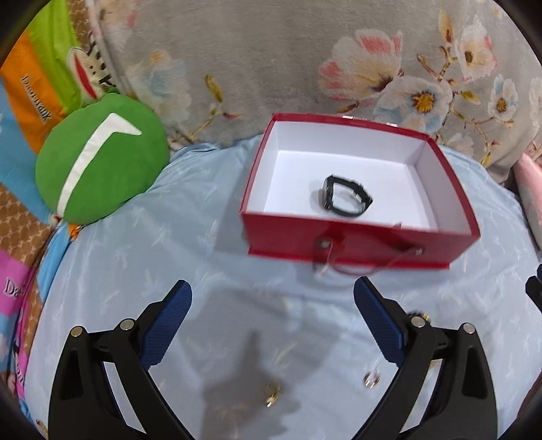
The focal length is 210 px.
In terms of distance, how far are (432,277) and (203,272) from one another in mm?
336

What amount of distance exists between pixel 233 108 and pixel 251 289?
374 millimetres

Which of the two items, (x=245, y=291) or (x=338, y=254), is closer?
(x=338, y=254)

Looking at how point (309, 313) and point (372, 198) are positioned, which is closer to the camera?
point (309, 313)

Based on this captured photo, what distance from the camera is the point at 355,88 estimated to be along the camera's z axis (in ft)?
1.138

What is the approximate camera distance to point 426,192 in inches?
13.02

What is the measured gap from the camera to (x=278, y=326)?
0.707 feet

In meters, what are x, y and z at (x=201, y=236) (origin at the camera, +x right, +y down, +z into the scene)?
(-0.109, 0.026, 0.317)

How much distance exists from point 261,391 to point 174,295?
0.539 feet

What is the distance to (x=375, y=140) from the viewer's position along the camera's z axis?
357mm

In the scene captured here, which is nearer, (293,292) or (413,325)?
(413,325)

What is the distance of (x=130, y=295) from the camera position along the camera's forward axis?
24.0 centimetres

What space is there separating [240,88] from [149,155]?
0.258 m

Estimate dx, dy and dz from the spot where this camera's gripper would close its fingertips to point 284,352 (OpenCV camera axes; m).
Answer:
(0.015, 0.109, 0.064)

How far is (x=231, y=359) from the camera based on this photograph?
190mm

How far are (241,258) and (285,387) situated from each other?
0.179 m

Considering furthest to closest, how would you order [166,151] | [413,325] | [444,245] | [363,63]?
1. [166,151]
2. [363,63]
3. [444,245]
4. [413,325]

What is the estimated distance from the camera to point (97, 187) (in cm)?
32.7

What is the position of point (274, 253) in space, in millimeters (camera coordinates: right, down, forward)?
(4, 45, 280)

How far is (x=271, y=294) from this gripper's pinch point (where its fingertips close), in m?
0.124

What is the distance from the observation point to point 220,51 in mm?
294

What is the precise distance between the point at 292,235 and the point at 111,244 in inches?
13.02

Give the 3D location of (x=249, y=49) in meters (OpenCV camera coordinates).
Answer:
(-0.040, -0.319, 0.294)

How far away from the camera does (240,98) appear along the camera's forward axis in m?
0.388

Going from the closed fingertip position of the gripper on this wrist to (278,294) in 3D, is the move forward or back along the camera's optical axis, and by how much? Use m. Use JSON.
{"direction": "forward", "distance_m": 0.111}

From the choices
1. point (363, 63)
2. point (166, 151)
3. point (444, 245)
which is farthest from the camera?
point (166, 151)

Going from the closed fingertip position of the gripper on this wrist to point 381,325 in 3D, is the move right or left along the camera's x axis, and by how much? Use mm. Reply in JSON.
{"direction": "right", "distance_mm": 49}
